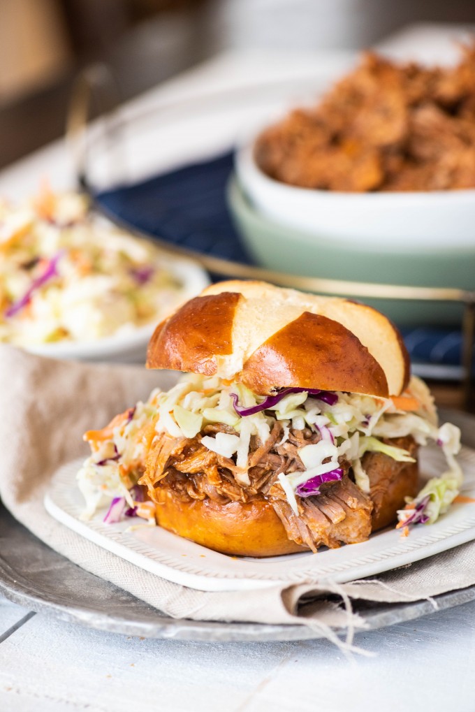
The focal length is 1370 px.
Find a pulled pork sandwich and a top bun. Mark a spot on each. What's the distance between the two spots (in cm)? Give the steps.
Pulled pork sandwich: at (275, 426), depth ≈ 54.1 cm
Top bun: at (283, 340), depth ≈ 53.3 cm
Gap across the image ≈ 3.4 cm
Depth gap = 54.1 - 53.3 = 0.8 cm
Distance = √(gap across the image² + depth gap²) = √(3.4² + 0.8²) = 3.5 cm
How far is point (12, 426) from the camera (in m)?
0.608
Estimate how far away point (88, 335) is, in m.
0.731
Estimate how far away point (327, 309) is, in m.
0.559
